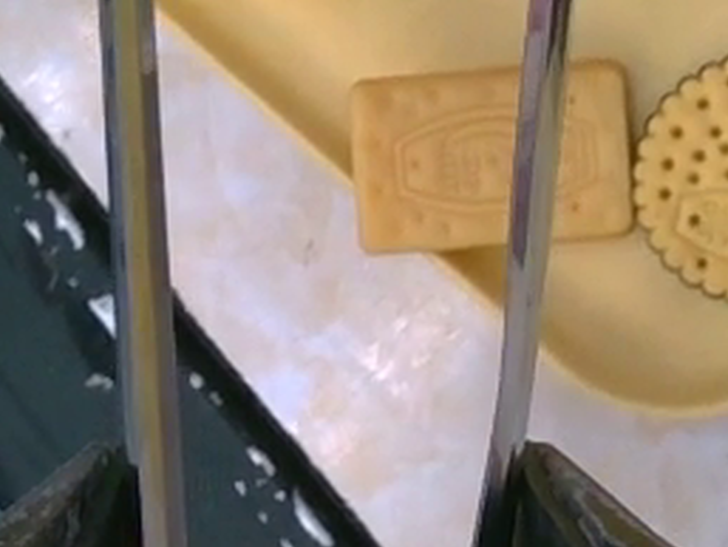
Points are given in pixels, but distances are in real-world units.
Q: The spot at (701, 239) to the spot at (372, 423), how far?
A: 8.4 cm.
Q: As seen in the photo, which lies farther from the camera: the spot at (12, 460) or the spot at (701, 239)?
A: The spot at (12, 460).
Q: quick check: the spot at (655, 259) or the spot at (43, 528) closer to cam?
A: The spot at (43, 528).
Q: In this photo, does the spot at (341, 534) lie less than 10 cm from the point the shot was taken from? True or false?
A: False.
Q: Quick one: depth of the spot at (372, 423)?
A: 27.7 cm.
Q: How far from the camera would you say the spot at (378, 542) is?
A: 27.8 cm.
